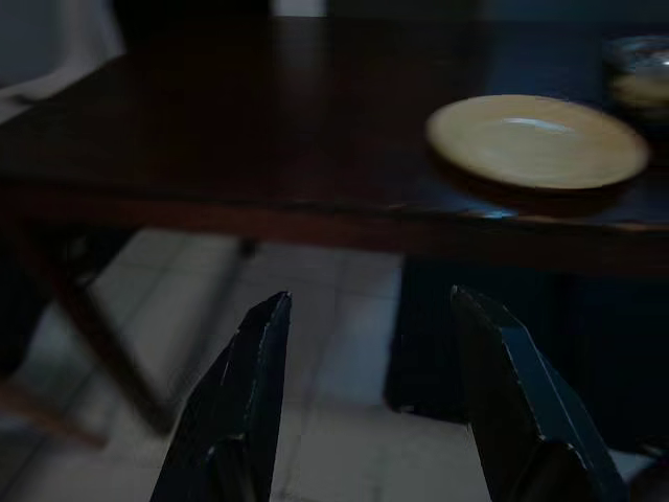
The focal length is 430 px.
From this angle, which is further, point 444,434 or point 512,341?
point 444,434

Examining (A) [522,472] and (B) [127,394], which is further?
(B) [127,394]

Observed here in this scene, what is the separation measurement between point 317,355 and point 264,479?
944 mm

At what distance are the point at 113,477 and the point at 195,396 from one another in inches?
36.71

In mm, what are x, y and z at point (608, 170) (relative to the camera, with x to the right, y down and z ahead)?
(243, -69, 383)

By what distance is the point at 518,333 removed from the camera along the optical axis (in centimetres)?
8.2

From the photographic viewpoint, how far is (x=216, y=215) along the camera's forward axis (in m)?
0.425

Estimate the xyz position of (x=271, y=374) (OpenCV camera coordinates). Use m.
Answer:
(-0.013, 0.025, 0.084)

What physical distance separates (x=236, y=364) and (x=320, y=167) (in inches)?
14.46

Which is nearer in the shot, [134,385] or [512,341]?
[512,341]

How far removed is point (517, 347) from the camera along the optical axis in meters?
0.078

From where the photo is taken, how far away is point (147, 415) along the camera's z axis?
80.8cm

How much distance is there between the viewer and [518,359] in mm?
76

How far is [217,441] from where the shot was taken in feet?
0.214

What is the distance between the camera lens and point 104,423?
87.2cm

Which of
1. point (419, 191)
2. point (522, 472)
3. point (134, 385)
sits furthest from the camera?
point (134, 385)

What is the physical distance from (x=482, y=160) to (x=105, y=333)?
60.8cm

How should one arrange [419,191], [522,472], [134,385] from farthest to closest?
1. [134,385]
2. [419,191]
3. [522,472]

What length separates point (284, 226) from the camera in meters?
0.414

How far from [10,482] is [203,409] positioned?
40.87 inches

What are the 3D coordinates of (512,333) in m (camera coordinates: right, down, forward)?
(0.033, 0.017, 0.082)

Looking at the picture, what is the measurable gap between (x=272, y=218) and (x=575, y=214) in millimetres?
266

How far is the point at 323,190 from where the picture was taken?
40.4cm
